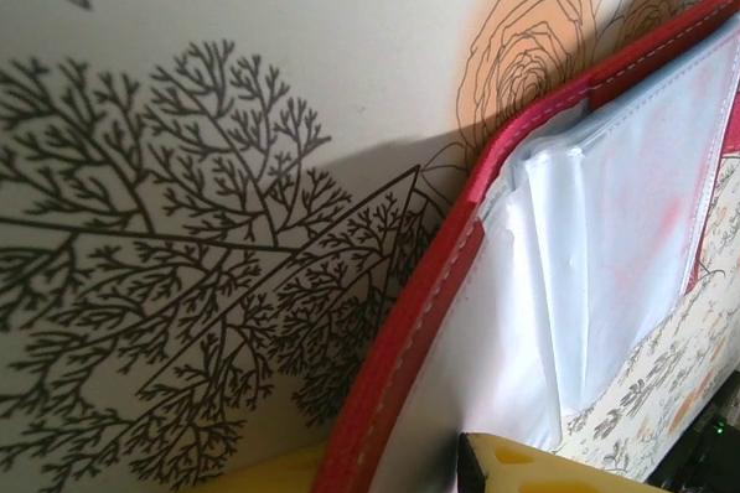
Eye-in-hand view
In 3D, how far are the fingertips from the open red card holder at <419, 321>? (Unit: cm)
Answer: approximately 3.8 cm
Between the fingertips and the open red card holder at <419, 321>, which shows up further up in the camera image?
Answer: the open red card holder at <419, 321>
